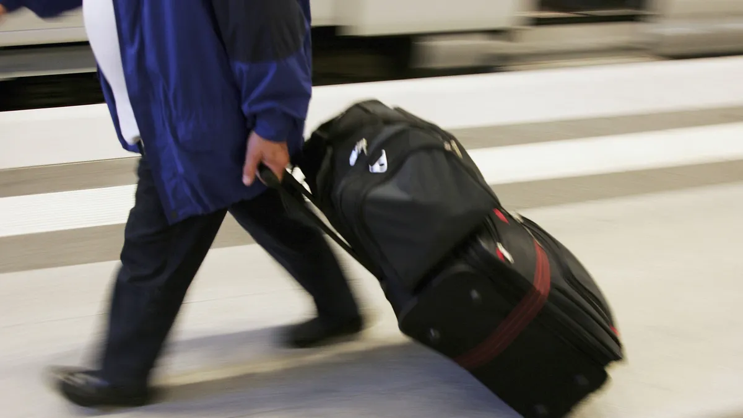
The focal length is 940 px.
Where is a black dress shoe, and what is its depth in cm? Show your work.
Location: (98, 389)
Edge pixels: (52, 380), (151, 399)
Size in pixels = sqrt((151 - 52)^2 + (399 - 380)^2) = 101 px
Real size: about 28.6 cm
Distance = focal length * real size / size in pixels = 940 * 28.6 / 101 = 266.2 cm
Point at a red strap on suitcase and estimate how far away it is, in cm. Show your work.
Location: (513, 317)
Edge pixels: (470, 369), (549, 262)
Size in pixels = sqrt((549 - 470)^2 + (369 - 262)^2) = 133 px
Real size: about 35.8 cm
Distance = focal length * real size / size in pixels = 940 * 35.8 / 133 = 253.0 cm
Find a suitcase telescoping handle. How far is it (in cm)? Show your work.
Location: (304, 207)
Edge pixels: (260, 165), (372, 271)
Size in pixels = sqrt((372 - 260)^2 + (271 - 165)^2) = 154 px
Real size: about 42.9 cm
Distance = focal length * real size / size in pixels = 940 * 42.9 / 154 = 261.9 cm
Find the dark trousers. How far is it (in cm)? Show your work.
Location: (179, 262)
Edge pixels: (111, 302), (320, 235)
Size in pixels = sqrt((320 - 111)^2 + (302 - 235)^2) = 219 px
Real size: about 61.8 cm
Distance = focal length * real size / size in pixels = 940 * 61.8 / 219 = 265.3 cm
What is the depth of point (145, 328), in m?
2.63
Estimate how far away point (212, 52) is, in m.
2.34
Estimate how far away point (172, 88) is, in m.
2.35
